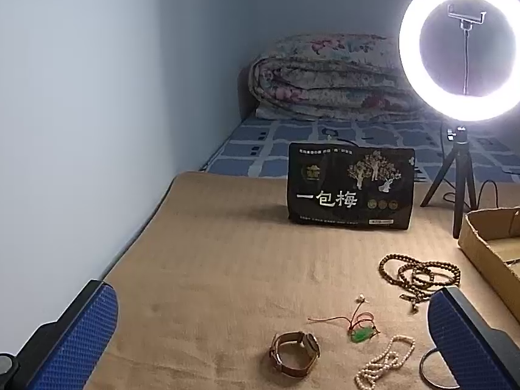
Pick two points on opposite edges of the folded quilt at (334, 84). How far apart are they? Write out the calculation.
Real size: about 33.8 cm
Endpoints: (334, 33), (334, 118)
Apparent size = 118 - 33 = 85 px
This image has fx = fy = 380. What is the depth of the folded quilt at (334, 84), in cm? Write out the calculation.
Depth = focal length * real size / apparent size = 380 * 33.8 / 85 = 151.1 cm
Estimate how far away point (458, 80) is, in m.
0.612
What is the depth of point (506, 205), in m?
0.749
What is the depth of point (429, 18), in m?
0.588
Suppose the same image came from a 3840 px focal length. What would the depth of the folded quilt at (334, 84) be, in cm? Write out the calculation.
Depth = focal length * real size / apparent size = 3840 * 33.8 / 85 = 1527.0 cm
